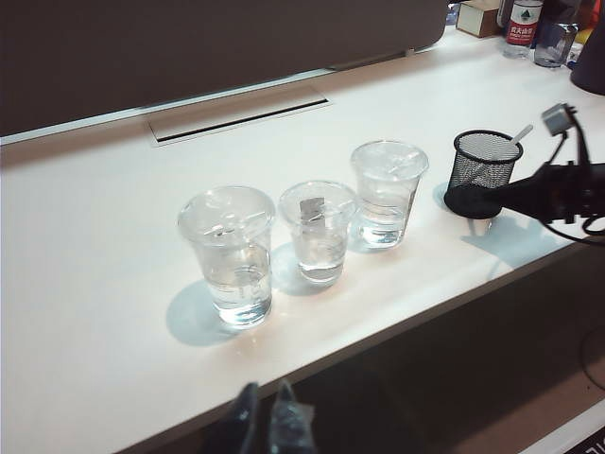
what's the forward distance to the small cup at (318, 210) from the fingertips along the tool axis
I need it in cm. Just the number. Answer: 37.7
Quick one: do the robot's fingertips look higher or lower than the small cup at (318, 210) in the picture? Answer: lower
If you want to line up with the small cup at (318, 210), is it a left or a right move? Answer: right
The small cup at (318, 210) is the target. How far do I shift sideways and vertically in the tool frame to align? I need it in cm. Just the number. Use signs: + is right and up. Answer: (1.4, -14.2)
